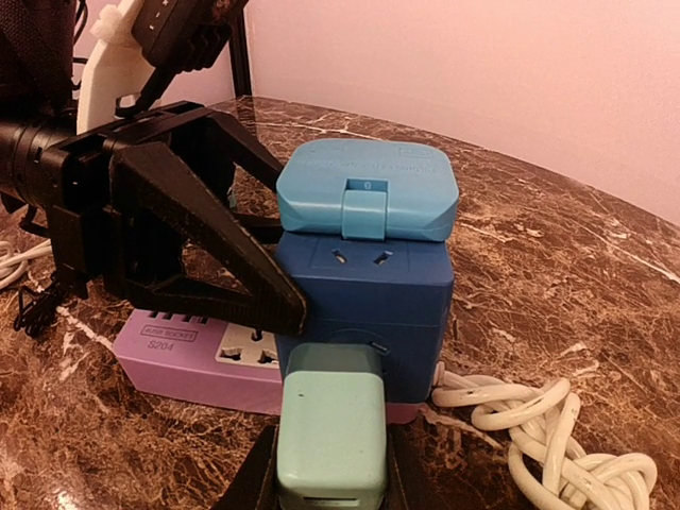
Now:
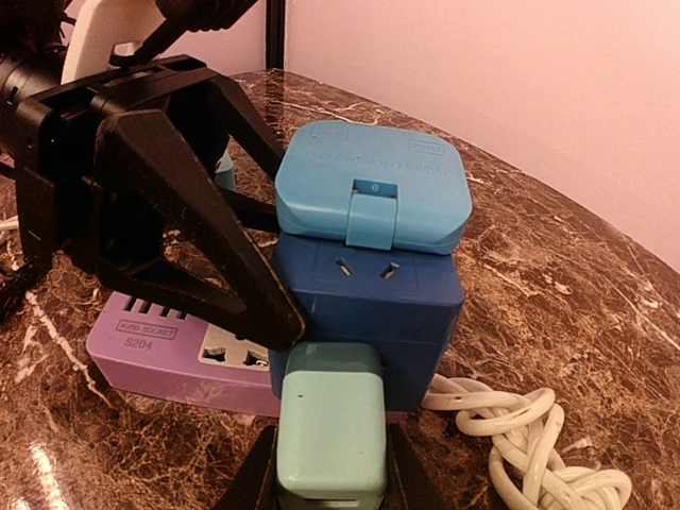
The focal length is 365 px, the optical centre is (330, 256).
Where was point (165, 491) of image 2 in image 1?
[219, 439]
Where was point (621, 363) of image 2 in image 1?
[599, 283]
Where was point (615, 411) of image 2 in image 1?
[602, 320]
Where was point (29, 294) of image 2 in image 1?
[60, 308]
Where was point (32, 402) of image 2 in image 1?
[80, 393]
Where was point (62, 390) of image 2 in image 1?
[107, 377]
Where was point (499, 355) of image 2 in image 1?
[488, 288]
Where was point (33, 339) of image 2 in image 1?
[72, 343]
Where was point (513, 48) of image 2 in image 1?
[458, 40]
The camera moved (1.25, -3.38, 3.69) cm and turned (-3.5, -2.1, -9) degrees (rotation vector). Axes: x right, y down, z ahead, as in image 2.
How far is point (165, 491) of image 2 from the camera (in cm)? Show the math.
Same point in image 1: (219, 439)
Lens distortion: too large to triangulate
Depth ≈ 12.7 cm
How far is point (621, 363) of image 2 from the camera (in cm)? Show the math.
Same point in image 1: (599, 283)
Lens distortion: too large to triangulate
Depth ≈ 18.9 cm
